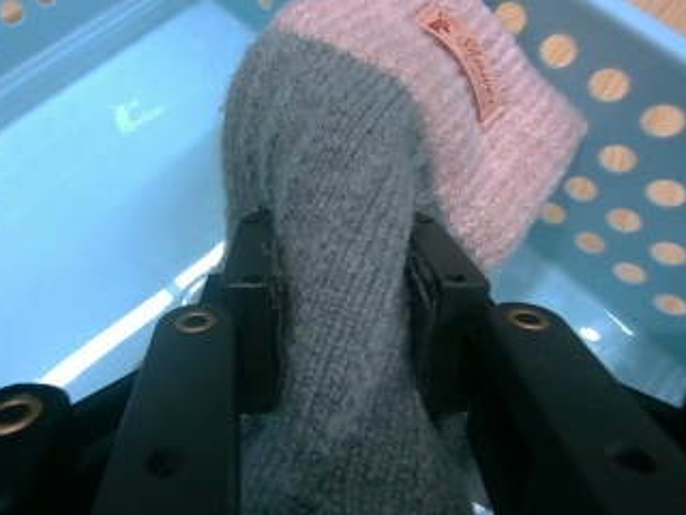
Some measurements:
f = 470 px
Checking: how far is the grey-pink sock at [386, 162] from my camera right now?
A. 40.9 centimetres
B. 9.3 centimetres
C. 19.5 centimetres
B
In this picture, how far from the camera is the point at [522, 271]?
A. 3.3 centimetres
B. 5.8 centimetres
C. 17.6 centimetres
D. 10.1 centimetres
C
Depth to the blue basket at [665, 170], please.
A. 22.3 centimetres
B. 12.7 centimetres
B
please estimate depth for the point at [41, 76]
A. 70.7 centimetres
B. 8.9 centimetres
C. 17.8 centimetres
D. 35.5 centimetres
C
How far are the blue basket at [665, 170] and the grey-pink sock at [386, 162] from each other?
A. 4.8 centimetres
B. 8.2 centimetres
B
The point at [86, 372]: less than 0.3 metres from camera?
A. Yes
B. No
A
